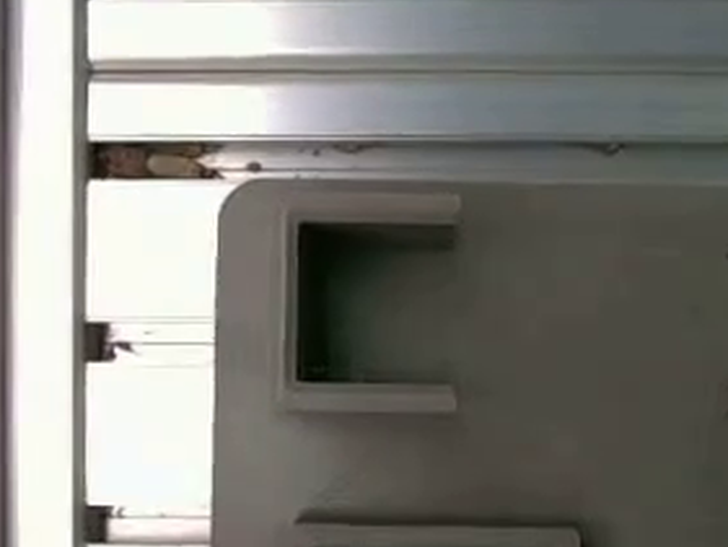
<question>How far away from the viewer does the point at (604, 512) sit? In cm, please. Number only.</question>
<answer>21.4</answer>
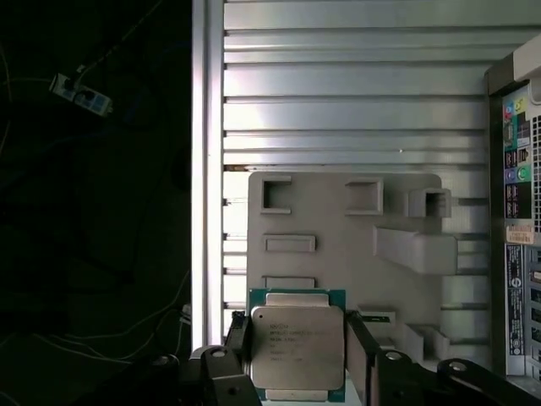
<question>How far away from the viewer does the grey holder plate near (339, 244) sit? In cm, please. Number only.</question>
<answer>37.7</answer>
